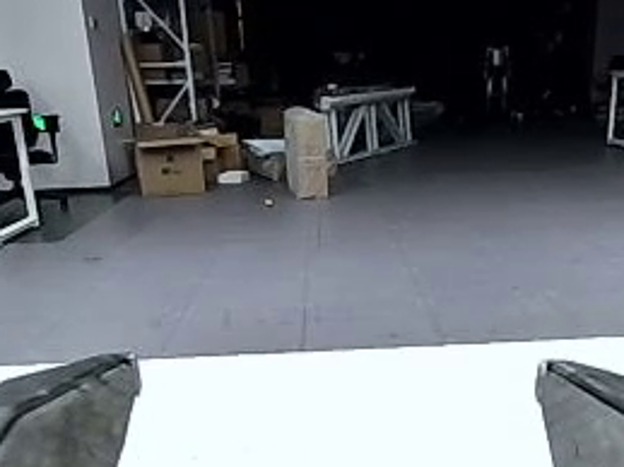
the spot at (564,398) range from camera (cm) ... 8.5
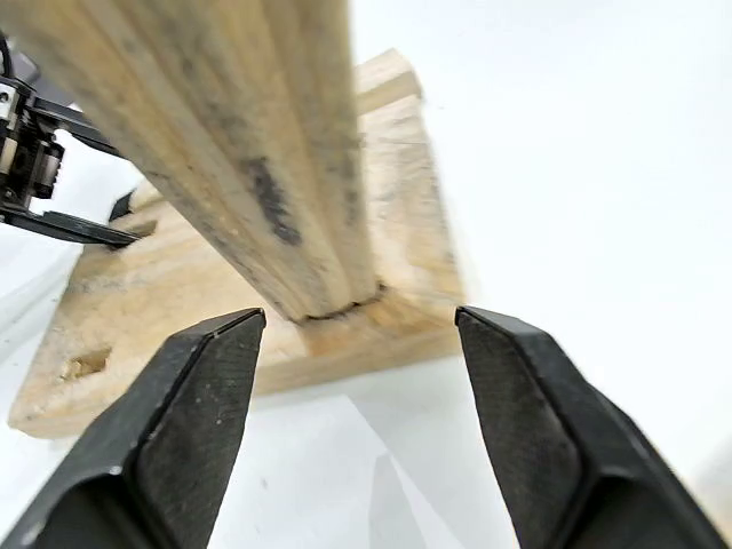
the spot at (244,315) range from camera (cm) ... 9.0
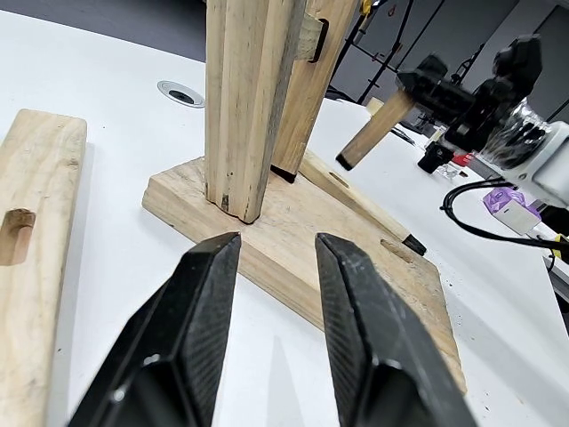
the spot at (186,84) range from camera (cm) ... 37.8
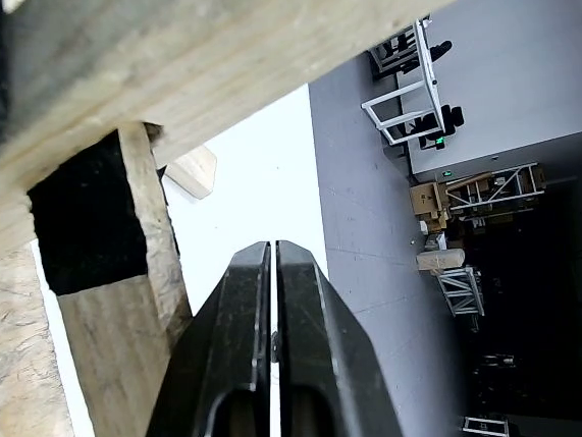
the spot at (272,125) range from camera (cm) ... 36.1
